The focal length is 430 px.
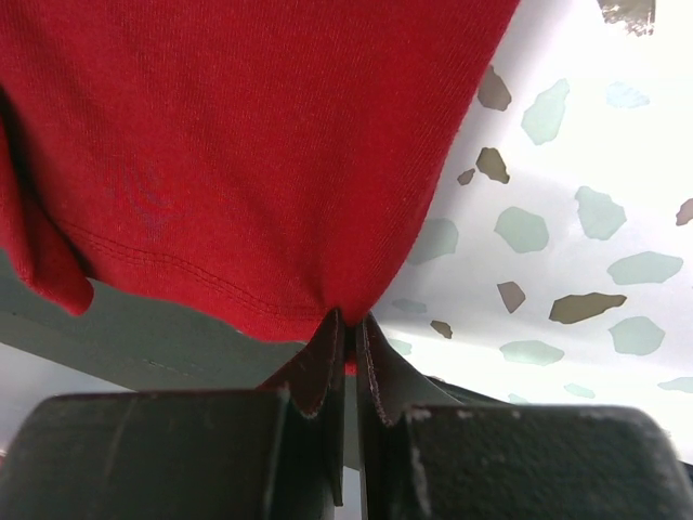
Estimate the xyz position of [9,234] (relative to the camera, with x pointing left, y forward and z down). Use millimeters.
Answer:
(115, 140, -11)

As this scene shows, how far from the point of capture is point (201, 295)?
157 mm

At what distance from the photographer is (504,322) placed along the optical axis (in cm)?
13.5

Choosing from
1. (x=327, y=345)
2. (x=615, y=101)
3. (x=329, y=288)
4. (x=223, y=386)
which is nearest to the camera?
(x=615, y=101)

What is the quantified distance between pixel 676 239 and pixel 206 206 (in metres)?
0.12

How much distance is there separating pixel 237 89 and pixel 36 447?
0.09m

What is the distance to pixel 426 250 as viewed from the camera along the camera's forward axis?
0.12m

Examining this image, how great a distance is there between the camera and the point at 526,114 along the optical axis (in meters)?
0.09

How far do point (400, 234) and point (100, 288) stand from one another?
14.2cm

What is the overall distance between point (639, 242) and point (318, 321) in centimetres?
9.5

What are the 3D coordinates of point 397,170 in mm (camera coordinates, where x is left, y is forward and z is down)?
(-10, 97, -22)

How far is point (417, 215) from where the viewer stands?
10.4 centimetres

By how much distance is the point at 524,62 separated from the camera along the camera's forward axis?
8.1 cm

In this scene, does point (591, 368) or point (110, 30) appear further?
point (591, 368)

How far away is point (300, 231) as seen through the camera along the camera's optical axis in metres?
0.12

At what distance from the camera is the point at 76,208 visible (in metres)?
0.14

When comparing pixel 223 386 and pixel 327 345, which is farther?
pixel 223 386

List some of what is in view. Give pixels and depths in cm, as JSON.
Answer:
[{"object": "red hem", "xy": [222, 290], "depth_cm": 15.1}]
